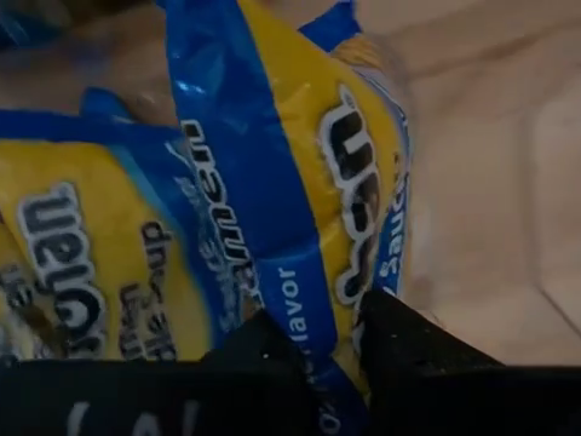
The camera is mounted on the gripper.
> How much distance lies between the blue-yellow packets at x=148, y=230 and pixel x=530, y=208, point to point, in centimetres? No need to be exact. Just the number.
18
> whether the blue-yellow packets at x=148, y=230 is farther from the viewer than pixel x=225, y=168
yes
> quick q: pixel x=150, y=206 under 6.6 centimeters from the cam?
no
